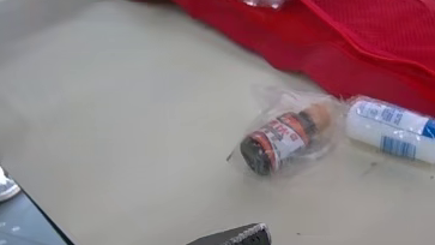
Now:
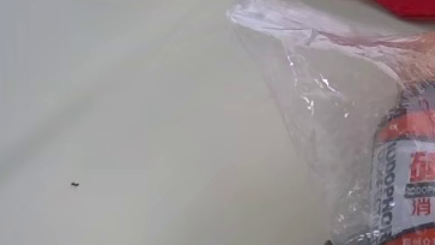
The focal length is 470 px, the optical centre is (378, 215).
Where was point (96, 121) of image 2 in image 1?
[188, 100]
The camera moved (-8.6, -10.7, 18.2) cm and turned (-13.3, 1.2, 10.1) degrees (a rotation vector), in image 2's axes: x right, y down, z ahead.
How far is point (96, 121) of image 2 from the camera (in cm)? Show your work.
In image 1: (188, 100)
Lens distortion: small
Corrected for the turn = (188, 100) rotated by (13.3, -1.2, -10.1) degrees = (131, 15)
Parallax in y = 15 − 121 = -106 px
Pixels from centre = 15 − 215 = -200 px
Depth = (focal length × move down − pixels from centre × move ahead) ÷ parallax = (470 × (-10.7) − (-200) × 18.2) ÷ (-106) = (-5029 − (-3640)) ÷ (-106) = -1389 ÷ (-106) = 13.1 cm
